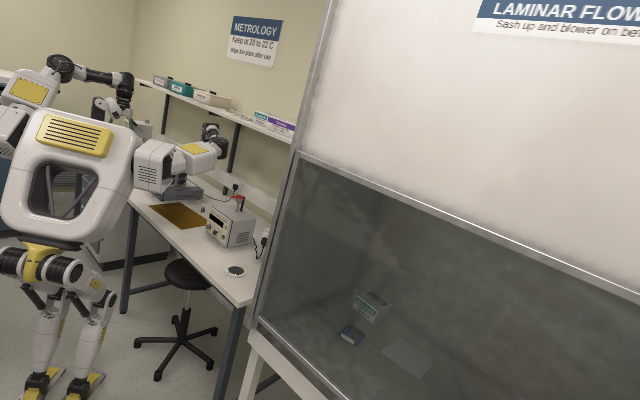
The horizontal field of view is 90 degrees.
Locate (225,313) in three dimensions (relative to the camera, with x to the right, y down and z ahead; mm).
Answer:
(-741, 890, 2532)

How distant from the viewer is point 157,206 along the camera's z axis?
2001mm

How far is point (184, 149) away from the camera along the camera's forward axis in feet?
4.976

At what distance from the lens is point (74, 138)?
1.264 m

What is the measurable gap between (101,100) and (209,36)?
1.505m

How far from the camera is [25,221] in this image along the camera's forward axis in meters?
1.213

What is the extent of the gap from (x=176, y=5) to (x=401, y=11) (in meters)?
2.839

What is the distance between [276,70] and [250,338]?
5.386ft

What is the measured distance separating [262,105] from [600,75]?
1.927 meters

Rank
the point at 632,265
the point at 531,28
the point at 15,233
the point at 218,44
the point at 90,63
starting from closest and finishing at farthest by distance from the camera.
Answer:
the point at 632,265
the point at 531,28
the point at 218,44
the point at 15,233
the point at 90,63

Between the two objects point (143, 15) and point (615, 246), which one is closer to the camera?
point (615, 246)

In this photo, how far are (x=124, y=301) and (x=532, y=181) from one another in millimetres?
2474

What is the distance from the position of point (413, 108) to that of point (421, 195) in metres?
0.215

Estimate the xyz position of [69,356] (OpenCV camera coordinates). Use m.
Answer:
(-1.432, 0.895, 1.845)

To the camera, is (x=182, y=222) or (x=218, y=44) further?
(x=218, y=44)

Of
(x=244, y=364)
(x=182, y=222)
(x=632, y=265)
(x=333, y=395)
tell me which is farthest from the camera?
(x=244, y=364)

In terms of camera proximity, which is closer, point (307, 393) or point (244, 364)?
point (307, 393)

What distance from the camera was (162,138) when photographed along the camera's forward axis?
3.049 metres

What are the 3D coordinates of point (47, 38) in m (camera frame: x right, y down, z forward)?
(-2.486, -1.473, 2.945)

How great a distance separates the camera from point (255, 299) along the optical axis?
46.14 inches

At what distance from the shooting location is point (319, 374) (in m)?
1.001

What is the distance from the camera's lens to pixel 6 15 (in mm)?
2709

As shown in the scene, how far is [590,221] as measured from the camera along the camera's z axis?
59.3 centimetres
